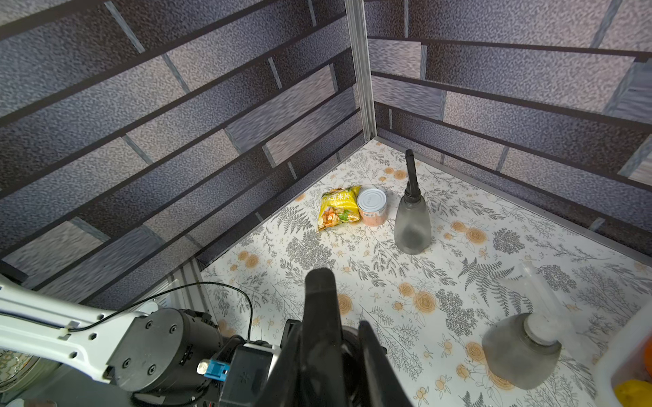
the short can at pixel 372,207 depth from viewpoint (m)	0.57
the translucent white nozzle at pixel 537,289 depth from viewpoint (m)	0.25
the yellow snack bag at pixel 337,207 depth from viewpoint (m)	0.62
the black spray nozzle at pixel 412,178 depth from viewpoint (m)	0.42
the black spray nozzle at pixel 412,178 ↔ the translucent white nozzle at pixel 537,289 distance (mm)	226
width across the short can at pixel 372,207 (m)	0.07
